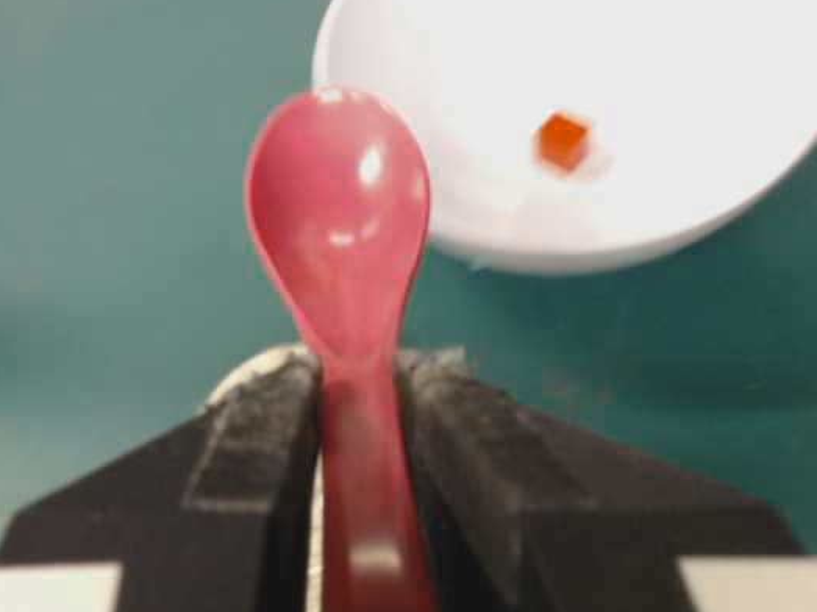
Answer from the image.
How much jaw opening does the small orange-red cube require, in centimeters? roughly 1.8 cm
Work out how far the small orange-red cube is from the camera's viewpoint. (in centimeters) roughly 33.2 cm
